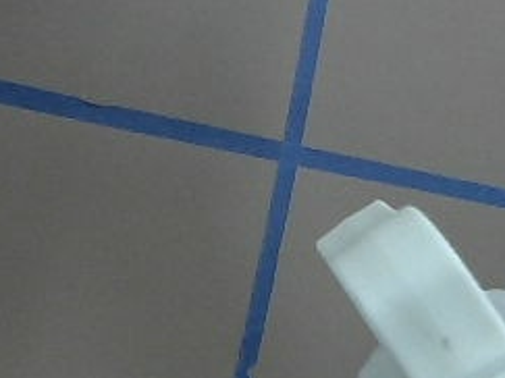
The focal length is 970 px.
Tell me the distance from the viewpoint to the handle. Answer in centimetres. No need to be exact. Return JSON. Answer: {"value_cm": 19}
How long would the handle be if I held it up to a ruler in centimetres? No need to be exact. Return JSON. Answer: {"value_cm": 4}
check: width of the handle < 1.1cm? Return JSON. Answer: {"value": false}
